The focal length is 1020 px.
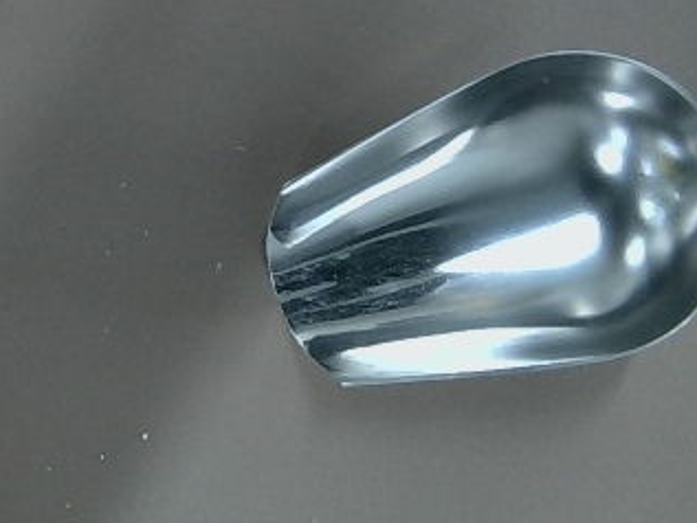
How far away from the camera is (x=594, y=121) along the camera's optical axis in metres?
0.333

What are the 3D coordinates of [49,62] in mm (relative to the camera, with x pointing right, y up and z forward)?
(-106, 71, 349)

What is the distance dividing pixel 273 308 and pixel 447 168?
0.077 metres

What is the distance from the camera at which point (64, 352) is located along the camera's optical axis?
0.348 meters

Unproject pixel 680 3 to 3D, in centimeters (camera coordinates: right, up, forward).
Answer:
(11.7, 9.2, 36.9)

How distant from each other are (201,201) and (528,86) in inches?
4.60

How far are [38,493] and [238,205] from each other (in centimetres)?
12.1

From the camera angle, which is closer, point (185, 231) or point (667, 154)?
point (667, 154)

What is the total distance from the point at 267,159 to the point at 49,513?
0.470 feet

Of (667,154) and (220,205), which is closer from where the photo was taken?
(667,154)

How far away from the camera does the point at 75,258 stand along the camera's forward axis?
349 mm

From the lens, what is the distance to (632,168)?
33.4 centimetres

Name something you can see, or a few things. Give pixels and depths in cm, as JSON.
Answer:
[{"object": "metal scoop", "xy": [506, 223], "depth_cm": 33.7}]

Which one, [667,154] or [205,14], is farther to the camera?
[205,14]

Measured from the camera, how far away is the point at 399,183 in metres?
0.336

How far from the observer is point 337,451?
0.356 meters

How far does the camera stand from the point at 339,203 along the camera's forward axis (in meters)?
0.338

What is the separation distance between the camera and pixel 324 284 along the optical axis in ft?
1.126
